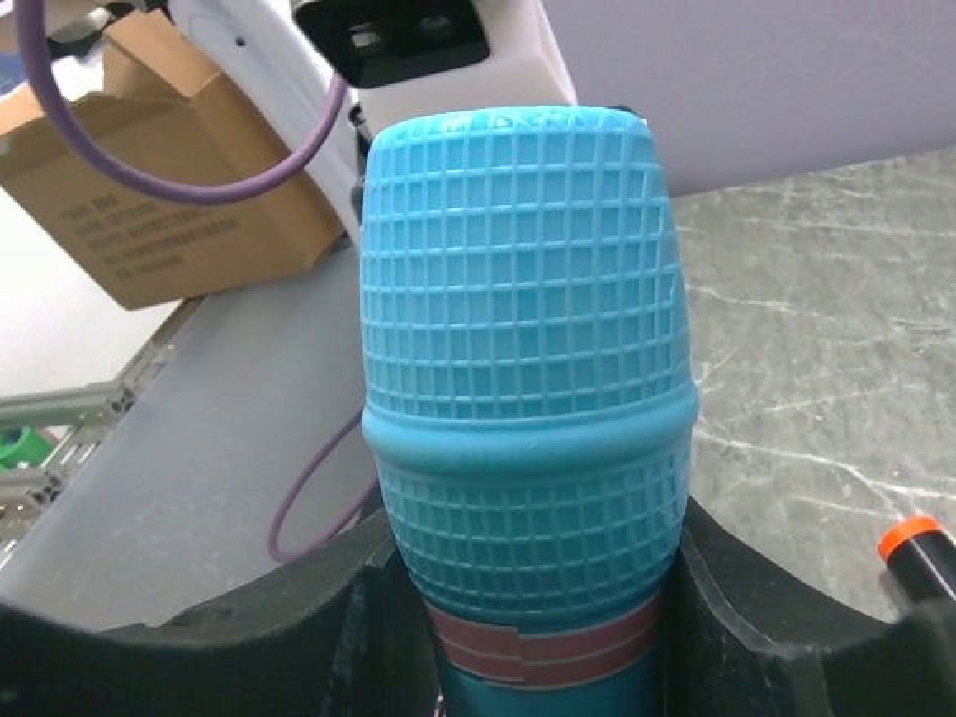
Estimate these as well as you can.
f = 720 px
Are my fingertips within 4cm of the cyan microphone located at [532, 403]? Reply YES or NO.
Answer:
NO
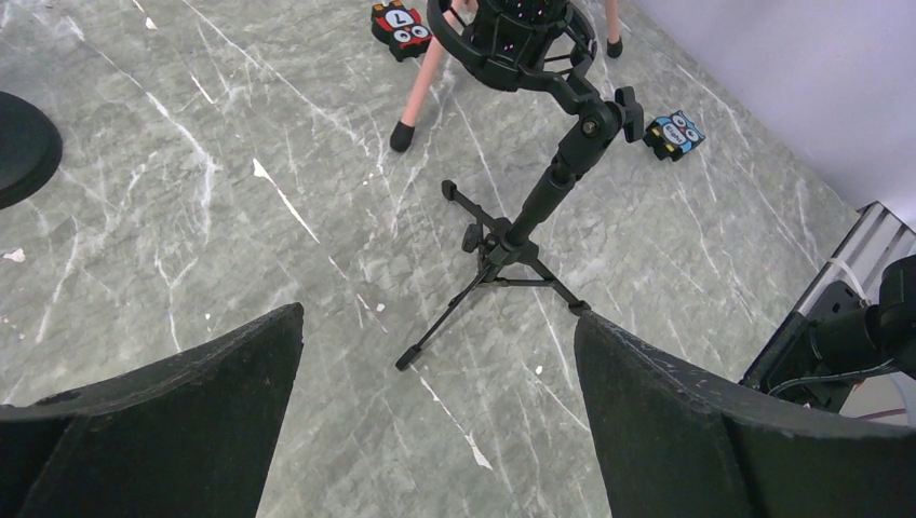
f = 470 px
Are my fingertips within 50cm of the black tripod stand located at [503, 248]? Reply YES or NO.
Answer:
YES
